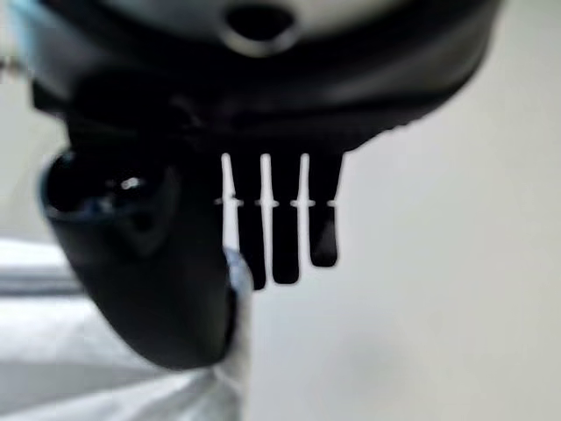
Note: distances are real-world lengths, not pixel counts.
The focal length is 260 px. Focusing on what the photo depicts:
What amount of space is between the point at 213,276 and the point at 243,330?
0.036 meters

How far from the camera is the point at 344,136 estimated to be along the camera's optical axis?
6.7 cm

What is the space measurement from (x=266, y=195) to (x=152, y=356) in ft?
0.568

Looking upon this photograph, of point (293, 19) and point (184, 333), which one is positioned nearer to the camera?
point (293, 19)

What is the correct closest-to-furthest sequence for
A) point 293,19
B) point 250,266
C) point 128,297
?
1. point 293,19
2. point 128,297
3. point 250,266

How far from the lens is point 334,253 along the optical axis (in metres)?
0.141

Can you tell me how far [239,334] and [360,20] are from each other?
3.86 inches

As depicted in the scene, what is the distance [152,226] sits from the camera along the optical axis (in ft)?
0.183

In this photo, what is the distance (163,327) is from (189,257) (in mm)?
23

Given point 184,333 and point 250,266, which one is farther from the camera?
point 250,266

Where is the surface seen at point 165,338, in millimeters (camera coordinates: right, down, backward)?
(-33, 34, -76)

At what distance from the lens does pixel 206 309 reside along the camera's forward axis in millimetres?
78

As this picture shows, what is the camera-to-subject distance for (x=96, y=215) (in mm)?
52

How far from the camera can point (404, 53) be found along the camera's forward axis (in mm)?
47

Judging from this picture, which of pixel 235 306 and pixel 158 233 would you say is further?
pixel 235 306

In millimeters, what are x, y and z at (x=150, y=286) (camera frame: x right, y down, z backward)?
(-31, 16, -64)

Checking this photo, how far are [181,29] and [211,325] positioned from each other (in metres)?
0.076

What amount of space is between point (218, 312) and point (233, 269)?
0.020 meters

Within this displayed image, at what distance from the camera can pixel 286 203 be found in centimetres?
13.4

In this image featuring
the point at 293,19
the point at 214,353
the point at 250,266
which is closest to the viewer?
the point at 293,19

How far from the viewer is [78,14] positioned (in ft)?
0.134

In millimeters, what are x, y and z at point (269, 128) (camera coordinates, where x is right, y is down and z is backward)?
(-2, -20, -59)

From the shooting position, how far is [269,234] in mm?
173
